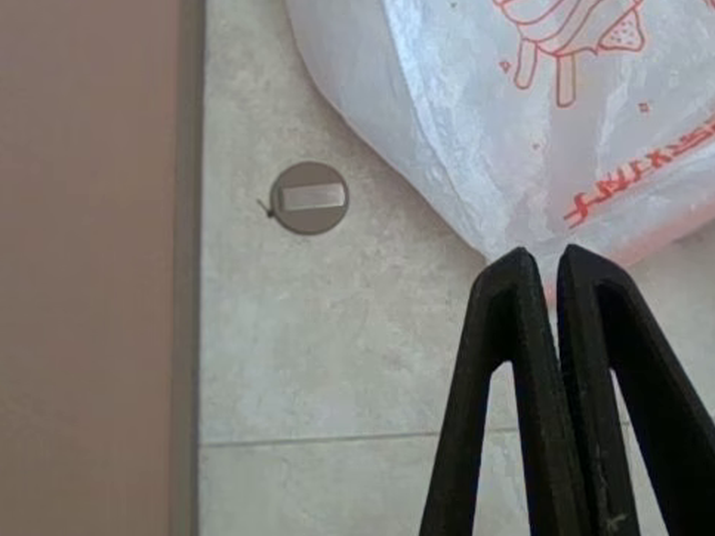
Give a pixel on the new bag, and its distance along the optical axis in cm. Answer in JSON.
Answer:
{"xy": [529, 28], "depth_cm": 68.1}

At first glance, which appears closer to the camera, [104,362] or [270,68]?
[104,362]

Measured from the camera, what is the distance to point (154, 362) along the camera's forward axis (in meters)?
0.60

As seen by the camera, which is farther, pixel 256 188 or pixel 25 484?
pixel 256 188

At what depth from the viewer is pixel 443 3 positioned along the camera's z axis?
2.192ft

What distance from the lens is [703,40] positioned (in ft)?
2.16

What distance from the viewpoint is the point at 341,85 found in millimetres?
705

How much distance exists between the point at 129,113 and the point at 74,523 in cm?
25.2

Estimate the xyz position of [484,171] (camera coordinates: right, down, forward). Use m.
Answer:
(0.089, -0.066, 0.661)

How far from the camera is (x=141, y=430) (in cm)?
56.5

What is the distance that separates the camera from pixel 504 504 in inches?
25.62

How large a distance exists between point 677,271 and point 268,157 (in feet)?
1.06

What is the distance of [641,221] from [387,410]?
0.721 ft

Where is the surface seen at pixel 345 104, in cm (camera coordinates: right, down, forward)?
(-0.6, -11.6, 70.2)

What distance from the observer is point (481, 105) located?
2.191 feet

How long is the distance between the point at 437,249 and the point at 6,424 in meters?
0.37

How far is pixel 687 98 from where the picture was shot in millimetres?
648
